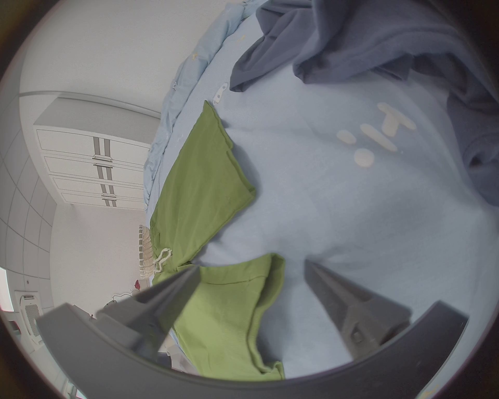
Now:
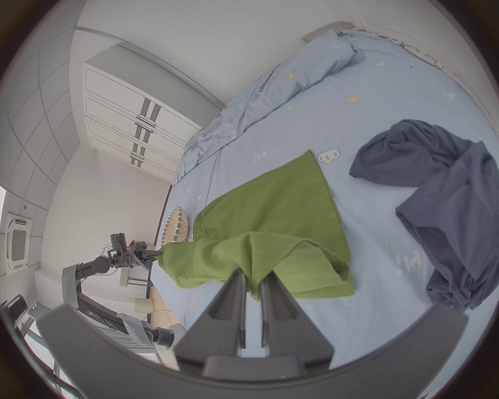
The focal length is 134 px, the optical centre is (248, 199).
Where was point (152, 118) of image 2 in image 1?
[107, 153]
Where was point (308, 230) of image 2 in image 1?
[206, 181]
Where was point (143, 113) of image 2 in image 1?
[97, 152]
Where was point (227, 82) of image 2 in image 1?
[164, 94]
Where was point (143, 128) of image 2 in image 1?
[102, 167]
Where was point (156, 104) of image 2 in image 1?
[105, 139]
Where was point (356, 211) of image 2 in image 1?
[249, 121]
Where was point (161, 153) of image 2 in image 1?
[128, 184]
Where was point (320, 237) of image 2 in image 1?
[214, 180]
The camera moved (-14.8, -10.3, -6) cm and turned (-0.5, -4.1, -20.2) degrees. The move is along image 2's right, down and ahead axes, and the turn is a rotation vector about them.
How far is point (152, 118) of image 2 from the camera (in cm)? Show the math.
Same point in image 1: (107, 153)
Lens distortion: too large to triangulate
Depth: about 107.5 cm
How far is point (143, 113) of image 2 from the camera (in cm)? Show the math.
Same point in image 1: (97, 152)
Lens distortion: too large to triangulate
Depth: about 101.2 cm
